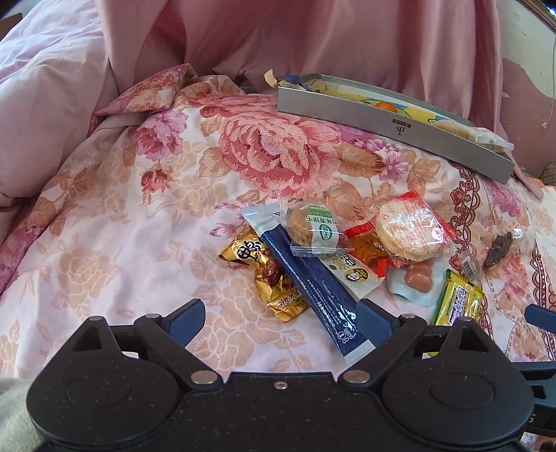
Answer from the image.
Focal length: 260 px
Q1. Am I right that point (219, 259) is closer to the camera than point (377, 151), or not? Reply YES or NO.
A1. YES

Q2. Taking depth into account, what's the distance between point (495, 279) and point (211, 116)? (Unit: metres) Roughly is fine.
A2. 0.42

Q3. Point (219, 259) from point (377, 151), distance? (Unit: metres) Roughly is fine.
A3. 0.22

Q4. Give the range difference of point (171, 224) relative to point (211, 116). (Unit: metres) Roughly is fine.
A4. -0.05

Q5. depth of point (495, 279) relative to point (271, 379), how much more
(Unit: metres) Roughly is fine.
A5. 0.19

